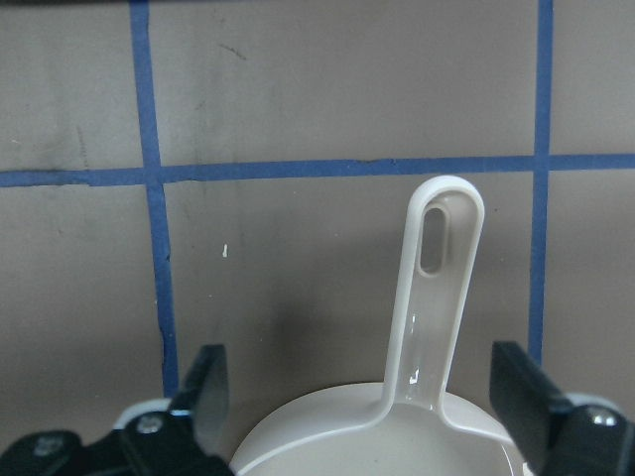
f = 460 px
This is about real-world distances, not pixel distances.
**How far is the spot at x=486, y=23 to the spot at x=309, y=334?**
Roughly 22.0 cm.

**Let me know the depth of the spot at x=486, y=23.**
27.8 cm or so.

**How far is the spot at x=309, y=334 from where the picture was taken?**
29.6 cm.

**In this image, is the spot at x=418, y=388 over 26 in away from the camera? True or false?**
false

